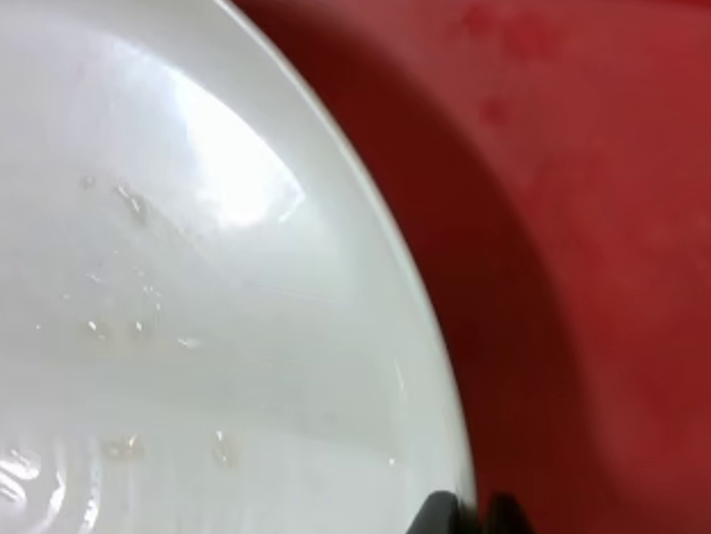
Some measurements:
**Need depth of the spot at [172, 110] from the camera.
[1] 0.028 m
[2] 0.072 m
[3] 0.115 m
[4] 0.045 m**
3

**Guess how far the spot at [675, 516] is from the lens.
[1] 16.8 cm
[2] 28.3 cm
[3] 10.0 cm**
3

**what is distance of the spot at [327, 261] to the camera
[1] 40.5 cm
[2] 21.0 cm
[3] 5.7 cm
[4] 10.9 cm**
4

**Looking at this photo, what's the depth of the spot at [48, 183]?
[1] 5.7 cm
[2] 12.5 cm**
2

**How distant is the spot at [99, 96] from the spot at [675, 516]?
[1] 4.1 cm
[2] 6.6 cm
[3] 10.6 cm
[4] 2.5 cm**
3

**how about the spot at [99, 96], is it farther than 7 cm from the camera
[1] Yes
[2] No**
1

